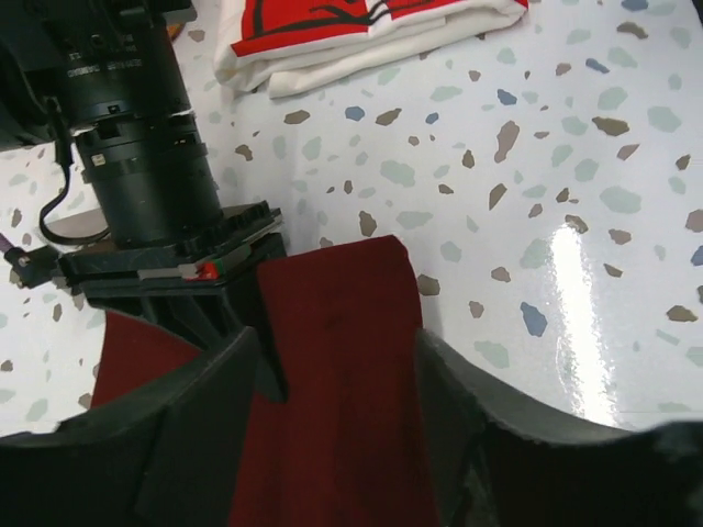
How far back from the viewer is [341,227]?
280 mm

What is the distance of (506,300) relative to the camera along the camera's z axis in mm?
237

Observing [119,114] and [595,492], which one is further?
[119,114]

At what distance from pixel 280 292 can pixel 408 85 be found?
180 millimetres

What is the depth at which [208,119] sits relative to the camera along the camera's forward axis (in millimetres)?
346

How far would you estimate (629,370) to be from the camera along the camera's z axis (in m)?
0.210

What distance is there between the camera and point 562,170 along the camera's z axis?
0.254 m

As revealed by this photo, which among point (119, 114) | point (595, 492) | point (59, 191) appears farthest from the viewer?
point (59, 191)

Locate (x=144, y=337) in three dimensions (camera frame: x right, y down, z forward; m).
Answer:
(-0.140, 0.046, 0.278)

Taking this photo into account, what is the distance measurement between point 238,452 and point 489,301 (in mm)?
163

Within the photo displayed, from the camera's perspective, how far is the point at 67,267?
0.212 m

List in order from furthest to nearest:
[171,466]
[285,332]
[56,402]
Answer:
[56,402] > [285,332] > [171,466]

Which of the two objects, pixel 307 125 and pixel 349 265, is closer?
pixel 349 265

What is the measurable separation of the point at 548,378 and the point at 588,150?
13.7 centimetres

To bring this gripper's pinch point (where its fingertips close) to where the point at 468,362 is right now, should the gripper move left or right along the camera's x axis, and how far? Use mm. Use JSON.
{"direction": "right", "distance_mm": 36}

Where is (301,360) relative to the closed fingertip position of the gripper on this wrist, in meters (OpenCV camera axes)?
(-0.023, 0.027, 0.089)

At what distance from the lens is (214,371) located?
10.2 cm

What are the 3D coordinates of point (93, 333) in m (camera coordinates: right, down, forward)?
(-0.190, 0.047, 0.304)

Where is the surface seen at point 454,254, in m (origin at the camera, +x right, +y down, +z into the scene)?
(0.057, -0.008, 0.254)

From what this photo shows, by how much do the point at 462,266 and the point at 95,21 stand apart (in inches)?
8.10

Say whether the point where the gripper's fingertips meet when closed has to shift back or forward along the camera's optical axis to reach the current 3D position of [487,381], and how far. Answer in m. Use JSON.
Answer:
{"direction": "back", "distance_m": 0.052}

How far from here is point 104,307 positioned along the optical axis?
0.754ft

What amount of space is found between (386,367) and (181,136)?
15.6 cm

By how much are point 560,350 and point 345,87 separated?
23.4 cm

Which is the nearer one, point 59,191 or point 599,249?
point 599,249

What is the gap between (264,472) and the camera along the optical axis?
23.1cm

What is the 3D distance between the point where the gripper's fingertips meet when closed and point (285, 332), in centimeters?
9.1
